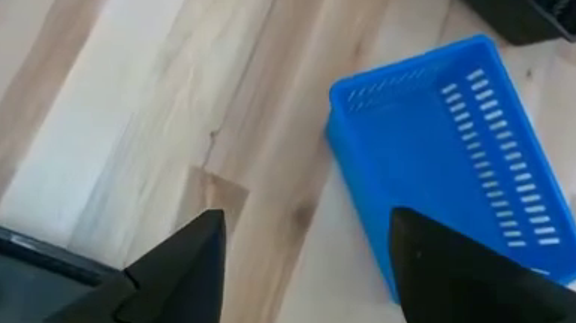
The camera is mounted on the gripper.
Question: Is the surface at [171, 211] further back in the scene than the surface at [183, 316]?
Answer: Yes

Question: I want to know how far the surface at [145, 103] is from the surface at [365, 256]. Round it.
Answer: Approximately 17 cm

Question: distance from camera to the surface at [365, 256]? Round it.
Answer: Approximately 31 cm

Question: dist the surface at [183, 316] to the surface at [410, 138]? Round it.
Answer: Approximately 29 cm

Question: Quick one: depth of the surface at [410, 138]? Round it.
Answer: Approximately 34 cm

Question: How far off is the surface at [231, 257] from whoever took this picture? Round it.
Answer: Approximately 29 cm

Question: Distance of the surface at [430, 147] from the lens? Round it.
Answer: Approximately 34 cm

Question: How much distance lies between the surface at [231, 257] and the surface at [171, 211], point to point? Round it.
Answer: Approximately 5 cm

